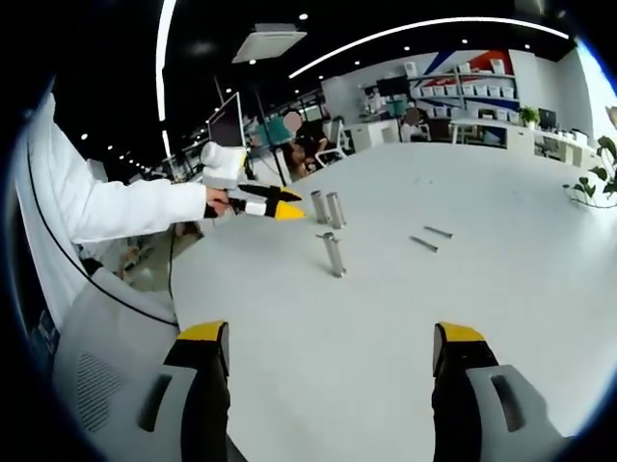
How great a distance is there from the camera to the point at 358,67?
4.129 m

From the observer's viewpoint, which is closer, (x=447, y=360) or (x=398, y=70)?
(x=447, y=360)

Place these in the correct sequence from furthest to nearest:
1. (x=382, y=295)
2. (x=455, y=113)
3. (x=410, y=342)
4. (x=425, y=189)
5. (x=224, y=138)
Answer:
(x=455, y=113), (x=224, y=138), (x=425, y=189), (x=382, y=295), (x=410, y=342)

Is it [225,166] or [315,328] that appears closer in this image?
[315,328]

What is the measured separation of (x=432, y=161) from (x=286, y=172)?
1.913 meters

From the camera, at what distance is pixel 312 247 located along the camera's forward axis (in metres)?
0.341

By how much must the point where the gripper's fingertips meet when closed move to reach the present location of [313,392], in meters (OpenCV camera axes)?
(-0.010, 0.077, 0.017)

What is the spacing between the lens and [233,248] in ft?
1.378

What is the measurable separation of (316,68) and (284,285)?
6020 mm

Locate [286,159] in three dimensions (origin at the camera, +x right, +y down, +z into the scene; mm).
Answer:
(-390, -890, 2254)

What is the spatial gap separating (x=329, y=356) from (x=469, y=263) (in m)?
0.203

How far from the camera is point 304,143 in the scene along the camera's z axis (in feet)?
7.349

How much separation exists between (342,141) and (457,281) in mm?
3751

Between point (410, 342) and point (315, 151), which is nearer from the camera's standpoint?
point (410, 342)

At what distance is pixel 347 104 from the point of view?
4.909 m

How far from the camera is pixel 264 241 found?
0.411 meters

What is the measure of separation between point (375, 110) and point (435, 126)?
55.73 inches

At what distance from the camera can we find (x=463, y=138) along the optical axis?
10.940 feet

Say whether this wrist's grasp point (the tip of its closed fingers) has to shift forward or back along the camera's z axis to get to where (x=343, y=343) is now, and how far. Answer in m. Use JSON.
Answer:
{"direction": "forward", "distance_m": 0.056}

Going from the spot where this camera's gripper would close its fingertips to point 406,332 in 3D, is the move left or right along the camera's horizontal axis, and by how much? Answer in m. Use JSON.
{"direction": "right", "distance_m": 0.079}

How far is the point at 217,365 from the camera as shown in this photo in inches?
2.76

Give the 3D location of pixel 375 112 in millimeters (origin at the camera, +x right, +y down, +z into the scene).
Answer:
(1217, -2730, 3824)

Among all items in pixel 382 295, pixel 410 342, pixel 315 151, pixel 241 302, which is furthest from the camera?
pixel 315 151

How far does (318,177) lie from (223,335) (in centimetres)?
68.4

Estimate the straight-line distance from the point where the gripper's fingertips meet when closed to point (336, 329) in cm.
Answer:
8.2

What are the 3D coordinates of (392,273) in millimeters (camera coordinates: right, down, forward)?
(91, 48, 242)

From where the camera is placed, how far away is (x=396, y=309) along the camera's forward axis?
0.197m
